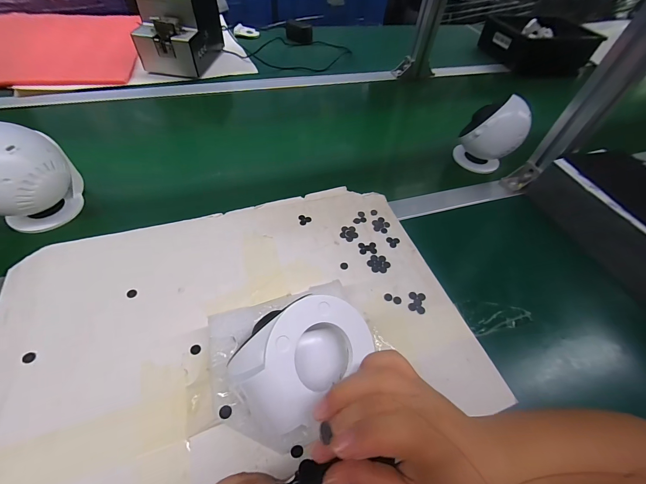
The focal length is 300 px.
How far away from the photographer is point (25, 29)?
0.800 m

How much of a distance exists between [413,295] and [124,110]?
114.5 centimetres

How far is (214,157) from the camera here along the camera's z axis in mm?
1174

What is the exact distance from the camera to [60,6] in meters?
0.828

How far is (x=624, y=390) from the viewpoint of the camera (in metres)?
0.334

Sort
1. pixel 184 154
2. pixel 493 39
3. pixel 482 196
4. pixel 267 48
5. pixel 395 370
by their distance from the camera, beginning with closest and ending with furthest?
1. pixel 395 370
2. pixel 482 196
3. pixel 267 48
4. pixel 493 39
5. pixel 184 154

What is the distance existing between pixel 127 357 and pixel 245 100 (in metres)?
1.031

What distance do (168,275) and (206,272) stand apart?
0.148 ft

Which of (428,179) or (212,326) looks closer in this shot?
(212,326)

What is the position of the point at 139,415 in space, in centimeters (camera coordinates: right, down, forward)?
(-17.1, 16.2, 28.2)

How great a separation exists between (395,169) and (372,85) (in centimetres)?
49.7

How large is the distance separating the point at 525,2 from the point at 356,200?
5.103 feet

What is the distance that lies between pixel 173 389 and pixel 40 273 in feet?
0.725

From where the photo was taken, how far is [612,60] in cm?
39.0

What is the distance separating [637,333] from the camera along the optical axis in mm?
396

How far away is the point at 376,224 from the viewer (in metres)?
0.447

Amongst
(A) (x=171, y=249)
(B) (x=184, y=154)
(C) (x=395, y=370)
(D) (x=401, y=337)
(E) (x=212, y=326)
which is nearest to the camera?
(C) (x=395, y=370)

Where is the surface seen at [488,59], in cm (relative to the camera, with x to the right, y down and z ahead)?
(52.0, -57.2, 93.0)

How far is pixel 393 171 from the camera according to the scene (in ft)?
3.365

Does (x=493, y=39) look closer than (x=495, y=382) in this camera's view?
No

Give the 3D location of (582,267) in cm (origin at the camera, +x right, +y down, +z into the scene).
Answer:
(39.2, 3.9, 44.8)

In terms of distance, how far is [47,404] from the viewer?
282 millimetres

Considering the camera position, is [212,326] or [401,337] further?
[401,337]
